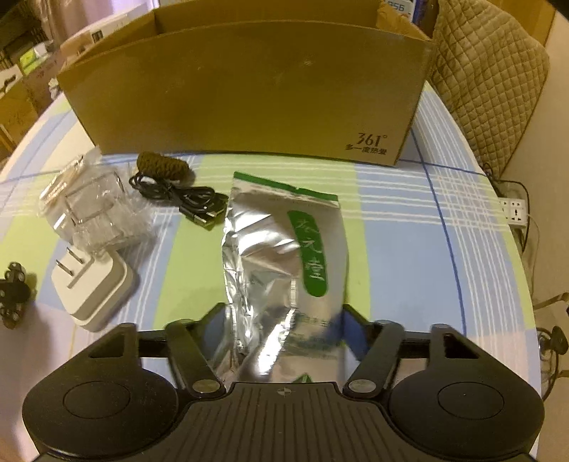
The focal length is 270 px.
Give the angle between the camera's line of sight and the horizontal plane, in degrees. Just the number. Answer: 58
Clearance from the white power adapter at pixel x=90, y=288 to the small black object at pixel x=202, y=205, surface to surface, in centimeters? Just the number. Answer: 6
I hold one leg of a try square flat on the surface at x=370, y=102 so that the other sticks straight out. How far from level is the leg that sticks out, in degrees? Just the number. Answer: 2
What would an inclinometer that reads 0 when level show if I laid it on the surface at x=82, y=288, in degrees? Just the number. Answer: 3
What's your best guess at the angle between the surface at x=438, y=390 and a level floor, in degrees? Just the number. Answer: 49
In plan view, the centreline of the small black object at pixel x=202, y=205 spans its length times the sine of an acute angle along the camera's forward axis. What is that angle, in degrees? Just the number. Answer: 26
